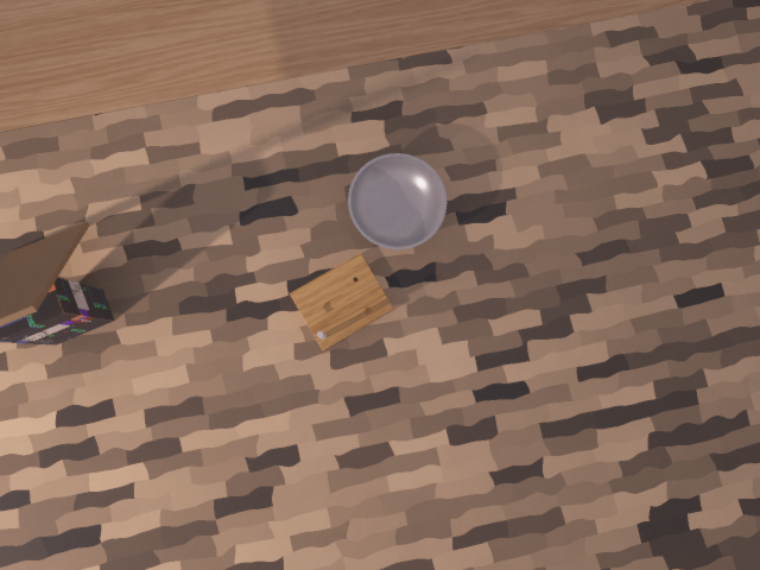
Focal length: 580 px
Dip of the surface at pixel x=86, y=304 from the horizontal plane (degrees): 90
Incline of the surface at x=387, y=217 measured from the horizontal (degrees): 0
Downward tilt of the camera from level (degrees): 82
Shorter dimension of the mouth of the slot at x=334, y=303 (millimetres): 10
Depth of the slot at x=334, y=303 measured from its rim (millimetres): 4
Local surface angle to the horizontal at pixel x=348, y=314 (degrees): 0
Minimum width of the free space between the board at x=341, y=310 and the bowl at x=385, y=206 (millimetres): 21
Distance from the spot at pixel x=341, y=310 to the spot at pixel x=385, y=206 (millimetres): 132
